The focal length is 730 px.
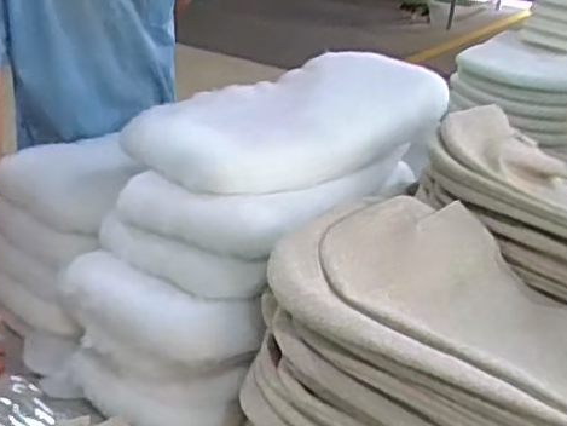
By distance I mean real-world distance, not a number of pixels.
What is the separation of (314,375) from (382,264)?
14.0 cm

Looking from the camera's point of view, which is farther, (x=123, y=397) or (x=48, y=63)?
(x=48, y=63)

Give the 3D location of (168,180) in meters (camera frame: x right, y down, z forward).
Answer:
(-0.137, -0.038, 0.864)

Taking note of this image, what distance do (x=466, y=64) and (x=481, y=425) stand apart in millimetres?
1882

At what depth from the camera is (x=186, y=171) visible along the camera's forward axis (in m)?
0.86

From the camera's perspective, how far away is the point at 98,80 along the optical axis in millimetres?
1081

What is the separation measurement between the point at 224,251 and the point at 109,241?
152 mm

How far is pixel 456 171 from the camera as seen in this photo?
0.87m

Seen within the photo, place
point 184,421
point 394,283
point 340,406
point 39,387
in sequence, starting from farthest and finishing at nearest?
point 39,387, point 184,421, point 394,283, point 340,406

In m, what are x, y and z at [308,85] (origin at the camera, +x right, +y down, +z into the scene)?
(0.036, -0.183, 1.052)

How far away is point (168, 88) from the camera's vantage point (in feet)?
3.86

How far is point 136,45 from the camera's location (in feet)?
3.58

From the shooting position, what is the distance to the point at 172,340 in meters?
0.76

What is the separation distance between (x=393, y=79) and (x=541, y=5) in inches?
57.54

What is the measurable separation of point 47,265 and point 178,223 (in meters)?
0.23

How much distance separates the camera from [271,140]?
93.3cm

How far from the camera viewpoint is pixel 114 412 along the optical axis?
35.10 inches

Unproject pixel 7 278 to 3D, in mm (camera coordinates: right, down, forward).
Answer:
(-379, 91, 988)

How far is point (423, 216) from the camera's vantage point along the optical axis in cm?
82.8

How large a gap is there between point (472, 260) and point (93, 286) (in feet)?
1.36

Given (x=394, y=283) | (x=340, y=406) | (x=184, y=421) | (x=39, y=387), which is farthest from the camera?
(x=39, y=387)

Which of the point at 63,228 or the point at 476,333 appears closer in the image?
the point at 476,333
